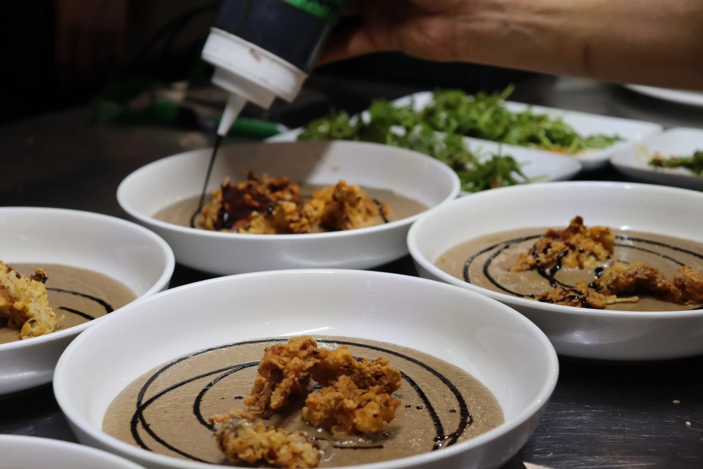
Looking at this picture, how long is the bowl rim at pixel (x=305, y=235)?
0.199 m

